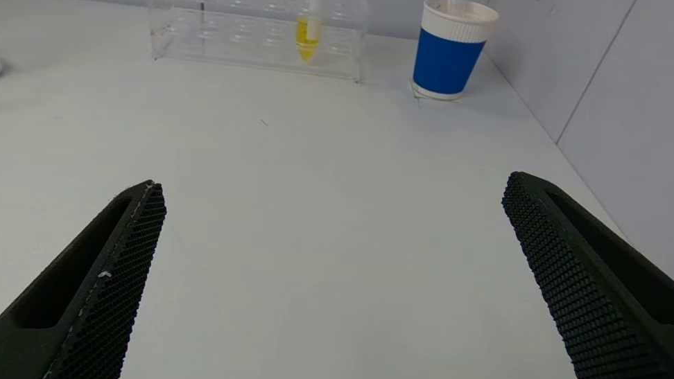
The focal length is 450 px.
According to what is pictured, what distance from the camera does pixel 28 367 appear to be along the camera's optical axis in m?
0.066

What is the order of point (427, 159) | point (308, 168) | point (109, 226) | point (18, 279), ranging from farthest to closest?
point (427, 159) → point (308, 168) → point (18, 279) → point (109, 226)

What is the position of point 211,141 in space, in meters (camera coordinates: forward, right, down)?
(0.383, -0.108, -0.041)

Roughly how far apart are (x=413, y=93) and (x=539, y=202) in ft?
1.401

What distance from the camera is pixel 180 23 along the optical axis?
0.589 metres

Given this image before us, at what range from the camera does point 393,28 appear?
68.6 cm

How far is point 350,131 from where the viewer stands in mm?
432

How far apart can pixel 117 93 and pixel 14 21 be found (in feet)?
0.773

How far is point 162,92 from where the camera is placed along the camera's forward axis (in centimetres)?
44.0

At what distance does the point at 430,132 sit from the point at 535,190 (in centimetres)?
34.4

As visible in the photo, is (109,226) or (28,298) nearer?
(28,298)

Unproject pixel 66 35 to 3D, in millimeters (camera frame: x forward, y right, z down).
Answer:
(516, -321, -183)

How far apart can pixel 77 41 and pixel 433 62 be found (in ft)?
1.330

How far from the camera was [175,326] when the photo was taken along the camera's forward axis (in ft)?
0.768

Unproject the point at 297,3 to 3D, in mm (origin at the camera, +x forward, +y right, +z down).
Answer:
(653, -58, -266)

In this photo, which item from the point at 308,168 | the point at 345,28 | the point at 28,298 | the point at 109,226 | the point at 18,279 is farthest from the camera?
the point at 345,28

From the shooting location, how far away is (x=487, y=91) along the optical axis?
22.13 inches

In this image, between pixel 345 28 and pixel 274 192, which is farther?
pixel 345 28

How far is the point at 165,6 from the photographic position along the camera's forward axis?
0.602m

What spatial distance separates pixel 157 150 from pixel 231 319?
18.0cm

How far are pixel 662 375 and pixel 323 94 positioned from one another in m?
0.439

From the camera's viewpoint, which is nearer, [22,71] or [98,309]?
[98,309]

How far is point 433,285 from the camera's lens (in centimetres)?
29.1
